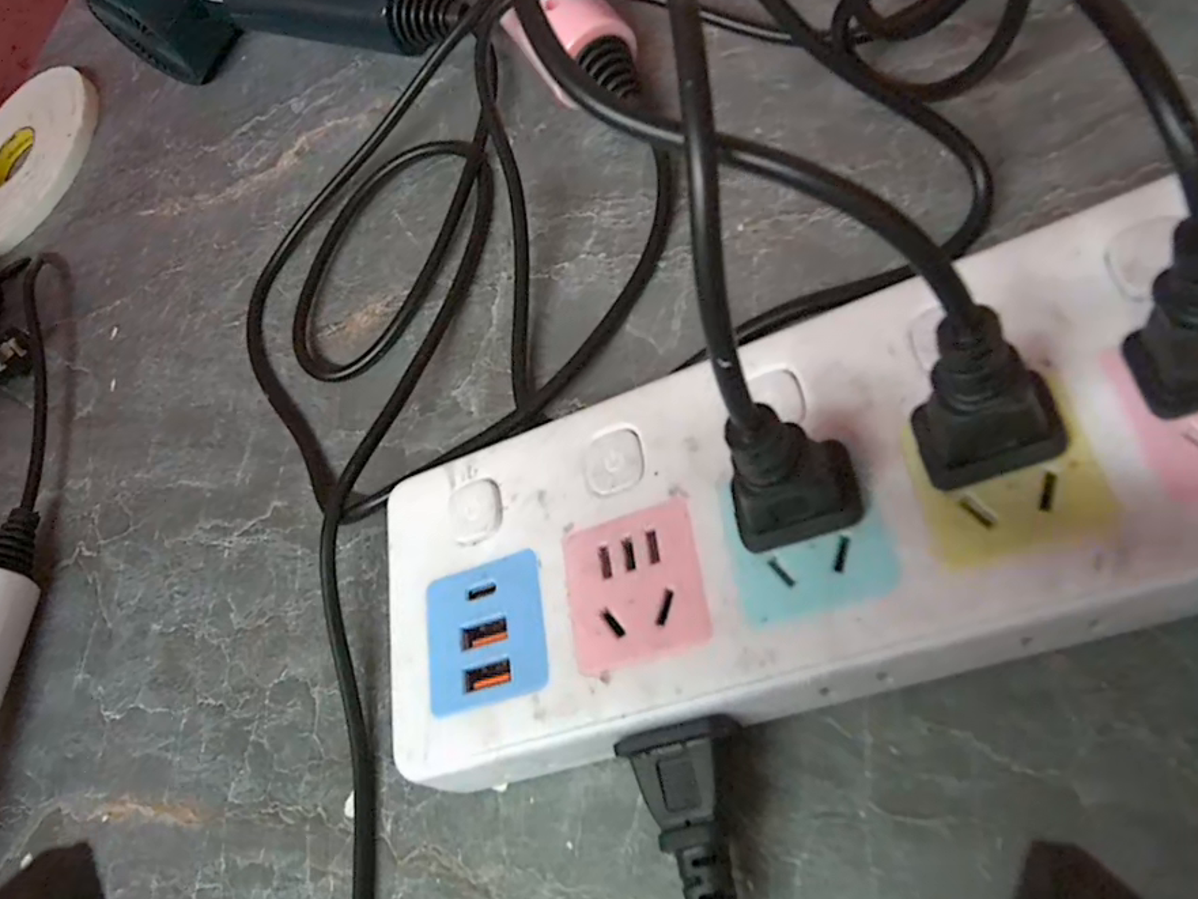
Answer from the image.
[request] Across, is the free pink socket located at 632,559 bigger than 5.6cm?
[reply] nope
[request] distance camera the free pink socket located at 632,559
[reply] 22.1cm
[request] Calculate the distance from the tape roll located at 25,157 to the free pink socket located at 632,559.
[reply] 50.2cm
